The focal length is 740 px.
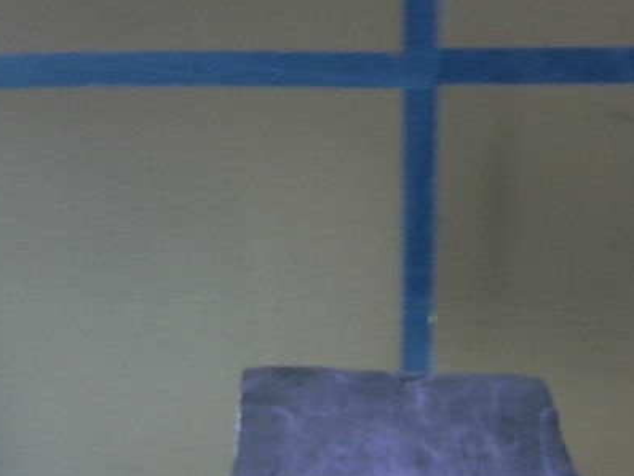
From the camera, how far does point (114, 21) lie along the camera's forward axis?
0.249 meters

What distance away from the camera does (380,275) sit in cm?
26.2

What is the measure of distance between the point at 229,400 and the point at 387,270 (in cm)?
8.3

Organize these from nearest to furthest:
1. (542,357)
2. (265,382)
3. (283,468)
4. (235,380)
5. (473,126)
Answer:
(283,468), (265,382), (473,126), (542,357), (235,380)

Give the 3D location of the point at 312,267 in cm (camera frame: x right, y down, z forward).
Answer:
(-0.2, 1.1, 26.4)

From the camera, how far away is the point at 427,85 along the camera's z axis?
0.240 m

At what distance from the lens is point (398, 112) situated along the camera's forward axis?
0.801 feet

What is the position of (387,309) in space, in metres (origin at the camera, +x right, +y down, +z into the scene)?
(0.025, 0.026, 0.266)

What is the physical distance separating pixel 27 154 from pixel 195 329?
87 mm

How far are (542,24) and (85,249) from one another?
177 millimetres

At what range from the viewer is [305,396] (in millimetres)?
142

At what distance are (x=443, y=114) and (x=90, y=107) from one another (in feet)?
0.395

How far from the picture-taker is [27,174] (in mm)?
271

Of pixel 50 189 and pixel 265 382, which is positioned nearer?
pixel 265 382

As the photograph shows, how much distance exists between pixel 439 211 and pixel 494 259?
2.6 cm

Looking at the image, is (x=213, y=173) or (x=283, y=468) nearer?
(x=283, y=468)

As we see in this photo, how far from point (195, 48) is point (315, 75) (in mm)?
41

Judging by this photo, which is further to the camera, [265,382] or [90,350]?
[90,350]

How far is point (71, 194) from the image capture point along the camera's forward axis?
0.888 feet

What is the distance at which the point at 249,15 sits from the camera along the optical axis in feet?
0.794

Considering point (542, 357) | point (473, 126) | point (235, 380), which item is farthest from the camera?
point (235, 380)

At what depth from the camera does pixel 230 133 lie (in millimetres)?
254

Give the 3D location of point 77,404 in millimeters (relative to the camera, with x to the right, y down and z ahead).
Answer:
(-97, 68, 298)
